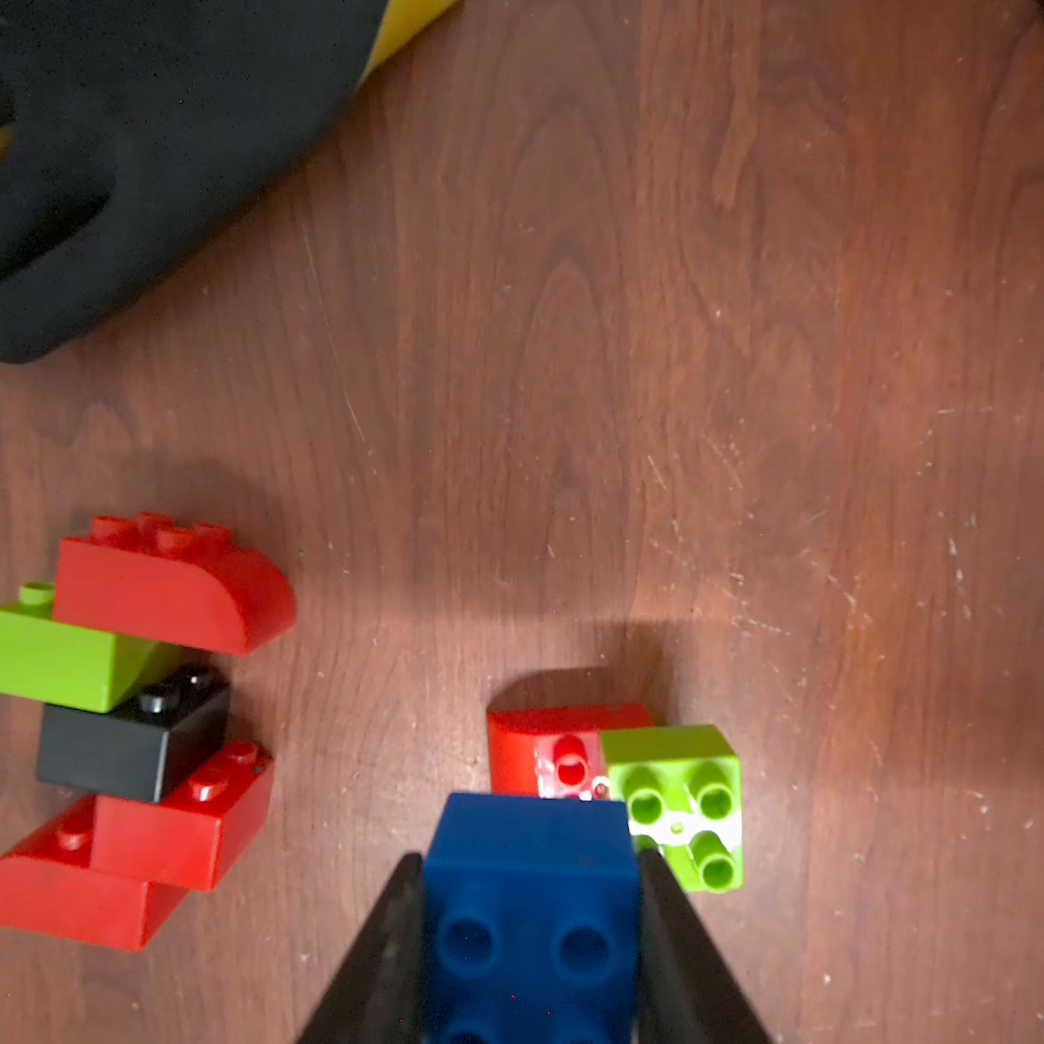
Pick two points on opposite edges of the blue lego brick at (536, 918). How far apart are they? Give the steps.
Physical size ≈ 2.8 cm
Endpoints: (425, 918), (638, 918)
Size in pixels = 638 − 425 = 213 px
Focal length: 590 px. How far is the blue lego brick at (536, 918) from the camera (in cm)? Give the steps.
Distance from the camera = focal length × physical size ÷ size in pixels = 590 × 2.8 ÷ 213 = 7.8 cm
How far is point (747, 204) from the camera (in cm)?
16.8
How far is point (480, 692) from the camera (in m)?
0.181
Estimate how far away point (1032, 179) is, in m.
0.168
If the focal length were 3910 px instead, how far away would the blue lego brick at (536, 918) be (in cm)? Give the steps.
Distance from the camera = focal length × physical size ÷ size in pixels = 3910 × 2.8 ÷ 213 = 51.4 cm
